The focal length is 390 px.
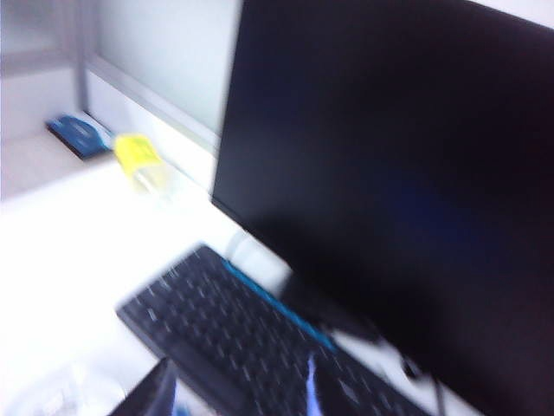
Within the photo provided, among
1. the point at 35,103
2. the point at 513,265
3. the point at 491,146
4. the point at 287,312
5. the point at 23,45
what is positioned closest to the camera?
the point at 491,146

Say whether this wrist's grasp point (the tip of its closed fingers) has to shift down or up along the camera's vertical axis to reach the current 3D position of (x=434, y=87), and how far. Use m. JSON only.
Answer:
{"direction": "up", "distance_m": 0.125}

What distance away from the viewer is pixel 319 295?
528 mm

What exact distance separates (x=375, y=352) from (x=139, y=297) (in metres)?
0.304

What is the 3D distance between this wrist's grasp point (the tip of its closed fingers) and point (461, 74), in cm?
26.2

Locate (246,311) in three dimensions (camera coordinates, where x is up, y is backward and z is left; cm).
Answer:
(-12.9, -48.6, 4.4)

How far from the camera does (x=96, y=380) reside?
0.418 metres

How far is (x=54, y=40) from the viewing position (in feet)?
2.335

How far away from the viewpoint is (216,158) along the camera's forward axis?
49.9cm

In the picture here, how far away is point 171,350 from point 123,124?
490 millimetres

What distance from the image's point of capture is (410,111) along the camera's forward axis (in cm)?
31.2

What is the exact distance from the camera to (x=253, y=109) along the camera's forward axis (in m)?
0.422

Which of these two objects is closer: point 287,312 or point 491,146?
point 491,146

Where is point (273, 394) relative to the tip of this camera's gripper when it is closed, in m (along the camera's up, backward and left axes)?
(-0.164, -0.327, 0.000)

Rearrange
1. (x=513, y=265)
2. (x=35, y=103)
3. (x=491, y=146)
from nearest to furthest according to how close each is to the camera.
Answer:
(x=491, y=146)
(x=513, y=265)
(x=35, y=103)

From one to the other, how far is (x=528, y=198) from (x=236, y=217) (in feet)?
1.114

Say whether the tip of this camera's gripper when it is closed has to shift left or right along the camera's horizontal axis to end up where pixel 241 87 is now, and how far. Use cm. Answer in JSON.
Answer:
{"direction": "left", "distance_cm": 3.5}

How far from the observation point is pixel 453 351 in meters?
0.386

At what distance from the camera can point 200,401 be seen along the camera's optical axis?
0.425m

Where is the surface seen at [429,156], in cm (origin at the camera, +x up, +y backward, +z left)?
(4.0, -31.7, -11.9)

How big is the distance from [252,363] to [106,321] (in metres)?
0.181

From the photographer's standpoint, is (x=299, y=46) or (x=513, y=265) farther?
(x=299, y=46)

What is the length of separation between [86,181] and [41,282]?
20.2 cm

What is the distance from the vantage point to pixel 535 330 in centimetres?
32.1

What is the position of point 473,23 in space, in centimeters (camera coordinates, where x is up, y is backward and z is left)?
(12.1, -26.2, -12.7)

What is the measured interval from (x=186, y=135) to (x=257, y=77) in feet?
0.956

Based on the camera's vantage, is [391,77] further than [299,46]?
No
